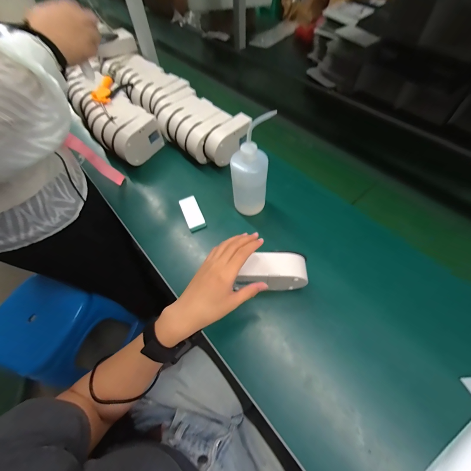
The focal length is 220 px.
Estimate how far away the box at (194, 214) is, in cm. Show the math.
Edges: (186, 197), (199, 229)
Real size ≈ 8.7 cm
Size in pixels = √((199 - 186)² + (229 - 197)²) = 35 px
Depth = focal length × real size / size in pixels = 220 × 8.7 / 35 = 54.7 cm
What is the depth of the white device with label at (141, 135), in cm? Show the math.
Edges: (115, 153), (157, 122)
Real size ≈ 14.9 cm
Size in pixels = √((157 - 115)² + (153 - 122)²) = 52 px
Depth = focal length × real size / size in pixels = 220 × 14.9 / 52 = 63.0 cm
